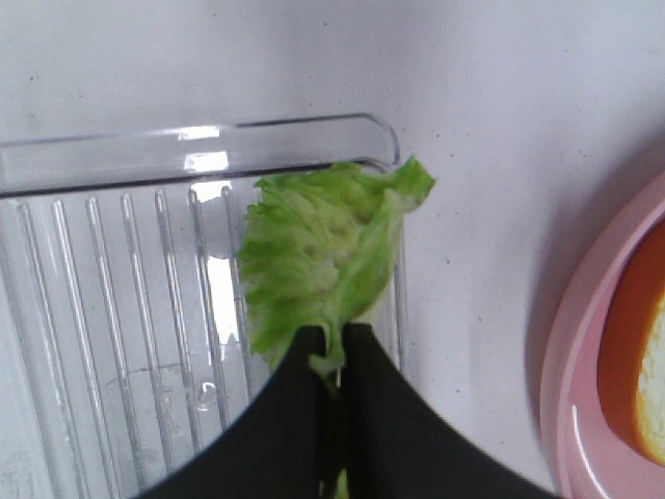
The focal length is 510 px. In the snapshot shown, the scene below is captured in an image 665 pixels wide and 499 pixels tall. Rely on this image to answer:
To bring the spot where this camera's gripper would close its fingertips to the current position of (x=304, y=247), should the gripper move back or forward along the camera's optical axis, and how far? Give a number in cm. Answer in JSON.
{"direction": "forward", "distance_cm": 4.3}

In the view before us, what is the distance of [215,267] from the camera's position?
18.2 cm

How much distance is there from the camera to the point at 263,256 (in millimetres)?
173

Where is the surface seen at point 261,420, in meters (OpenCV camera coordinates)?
(-0.011, 0.029, 0.078)

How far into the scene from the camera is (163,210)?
0.18 metres

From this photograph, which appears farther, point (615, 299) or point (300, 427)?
point (615, 299)

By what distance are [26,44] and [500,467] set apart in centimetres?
17.4

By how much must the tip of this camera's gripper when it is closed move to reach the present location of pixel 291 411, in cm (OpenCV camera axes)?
(-0.6, -0.3, -4.0)

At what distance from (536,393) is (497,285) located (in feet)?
0.16

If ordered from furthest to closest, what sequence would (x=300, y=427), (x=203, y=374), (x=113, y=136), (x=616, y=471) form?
(x=616, y=471) → (x=203, y=374) → (x=113, y=136) → (x=300, y=427)

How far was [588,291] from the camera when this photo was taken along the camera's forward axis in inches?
6.62

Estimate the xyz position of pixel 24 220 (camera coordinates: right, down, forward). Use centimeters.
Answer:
(-10.1, -0.2, 17.2)

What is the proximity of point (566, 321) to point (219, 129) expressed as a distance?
13.3 cm

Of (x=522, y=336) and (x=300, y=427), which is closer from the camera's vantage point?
(x=300, y=427)

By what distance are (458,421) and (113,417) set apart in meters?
0.13

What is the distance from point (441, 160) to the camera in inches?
7.24

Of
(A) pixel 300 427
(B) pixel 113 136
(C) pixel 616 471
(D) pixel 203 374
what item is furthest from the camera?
(C) pixel 616 471

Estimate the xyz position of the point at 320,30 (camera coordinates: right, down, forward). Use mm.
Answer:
(-3, -65, 170)

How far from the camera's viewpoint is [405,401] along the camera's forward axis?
8.4 cm

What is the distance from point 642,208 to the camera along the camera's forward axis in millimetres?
171

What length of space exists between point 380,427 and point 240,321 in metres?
0.12

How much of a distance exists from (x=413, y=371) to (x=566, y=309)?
0.200 ft

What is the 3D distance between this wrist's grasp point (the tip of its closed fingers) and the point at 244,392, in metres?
0.09

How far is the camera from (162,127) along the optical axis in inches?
6.71

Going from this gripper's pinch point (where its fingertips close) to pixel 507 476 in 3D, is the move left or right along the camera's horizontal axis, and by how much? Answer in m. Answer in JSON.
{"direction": "right", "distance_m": 0.022}

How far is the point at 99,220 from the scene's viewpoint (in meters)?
0.17

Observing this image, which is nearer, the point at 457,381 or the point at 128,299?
the point at 128,299
